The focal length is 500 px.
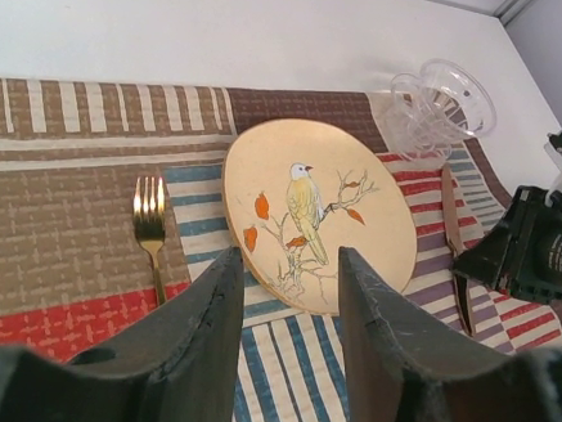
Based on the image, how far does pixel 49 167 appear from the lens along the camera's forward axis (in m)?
0.387

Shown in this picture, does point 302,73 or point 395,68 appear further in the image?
point 395,68

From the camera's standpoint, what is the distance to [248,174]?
45.2 cm

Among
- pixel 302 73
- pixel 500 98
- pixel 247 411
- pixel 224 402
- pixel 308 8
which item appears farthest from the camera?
pixel 500 98

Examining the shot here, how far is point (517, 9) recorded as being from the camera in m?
0.894

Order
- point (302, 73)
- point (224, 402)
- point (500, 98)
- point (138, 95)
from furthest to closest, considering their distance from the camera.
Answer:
1. point (500, 98)
2. point (302, 73)
3. point (138, 95)
4. point (224, 402)

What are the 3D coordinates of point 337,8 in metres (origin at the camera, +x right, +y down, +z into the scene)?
(0.076, -0.273, 0.664)

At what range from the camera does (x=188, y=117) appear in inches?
18.37

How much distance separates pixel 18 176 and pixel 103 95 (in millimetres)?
103

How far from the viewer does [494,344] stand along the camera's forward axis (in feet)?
1.651

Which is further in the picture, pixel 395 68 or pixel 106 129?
pixel 395 68

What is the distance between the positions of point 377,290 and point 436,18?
77.5 centimetres

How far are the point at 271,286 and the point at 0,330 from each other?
0.189 metres

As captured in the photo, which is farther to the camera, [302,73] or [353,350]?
[302,73]

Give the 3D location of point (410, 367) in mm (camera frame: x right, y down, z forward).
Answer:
(16, 20, 63)

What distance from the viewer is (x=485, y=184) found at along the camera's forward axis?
0.622 m

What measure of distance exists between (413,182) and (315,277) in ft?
0.646

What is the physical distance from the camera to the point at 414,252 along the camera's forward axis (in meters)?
0.479

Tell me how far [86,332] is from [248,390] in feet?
0.403

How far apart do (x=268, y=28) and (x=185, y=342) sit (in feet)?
1.801

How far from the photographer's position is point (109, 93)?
435 mm

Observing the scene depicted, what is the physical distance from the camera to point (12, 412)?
35 mm

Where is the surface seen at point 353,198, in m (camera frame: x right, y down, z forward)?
(0.072, -0.012, 0.499)
